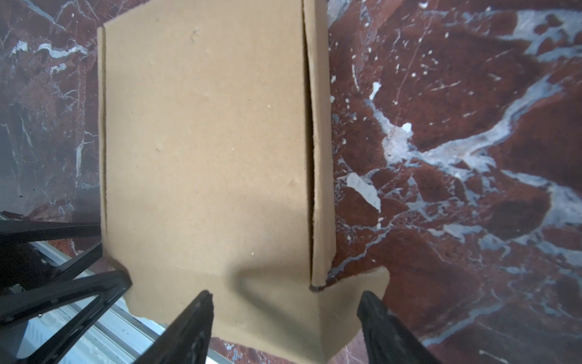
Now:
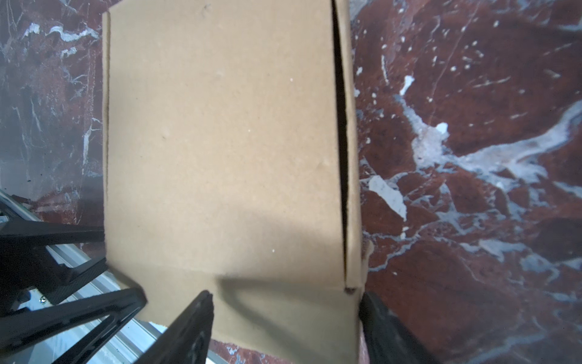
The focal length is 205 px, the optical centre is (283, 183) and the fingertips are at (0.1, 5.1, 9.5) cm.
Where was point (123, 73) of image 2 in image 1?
[119, 87]
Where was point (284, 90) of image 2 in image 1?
[263, 115]
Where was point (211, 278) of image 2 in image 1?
[201, 277]
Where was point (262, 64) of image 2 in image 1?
[244, 90]
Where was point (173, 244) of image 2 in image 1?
[167, 246]
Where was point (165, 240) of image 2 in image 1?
[160, 243]
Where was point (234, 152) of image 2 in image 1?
[220, 167]
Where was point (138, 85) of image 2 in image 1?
[133, 100]
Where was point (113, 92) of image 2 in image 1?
[109, 104]
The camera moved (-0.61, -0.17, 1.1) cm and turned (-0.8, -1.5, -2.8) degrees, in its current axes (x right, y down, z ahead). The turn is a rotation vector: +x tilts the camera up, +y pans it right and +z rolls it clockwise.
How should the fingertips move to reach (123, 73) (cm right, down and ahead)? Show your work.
Match in image 1: (119, 87)
Lens distortion: small
With the camera's turn undone = (119, 87) rotated by (0.8, 1.5, 2.8) degrees = (131, 78)
Disparity in x = 131 − 123 = 8 px, too small to triangulate
Depth ≈ 12.9 cm
Right of the camera ≈ -10.1 cm
Down from the camera ≈ -6.5 cm
From the fingertips = (right, down, depth) − fingertips = (-10.1, -6.5, 12.9) − (0.1, 5.1, 9.5) = (-10.2, -11.6, 3.4) cm
If I closed now, would that point be between the fingertips? no
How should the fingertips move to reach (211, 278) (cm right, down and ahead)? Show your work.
Match in image 1: (201, 277)
Lens distortion: small, but non-square pixels can throw off triangulation
Depth ≈ 10.5 cm
Right of the camera ≈ -3.7 cm
Down from the camera ≈ 4.6 cm
From the fingertips = (right, down, depth) − fingertips = (-3.7, 4.6, 10.5) − (0.1, 5.1, 9.5) = (-3.8, -0.5, 1.0) cm
If I closed now, would that point be between the fingertips? maybe
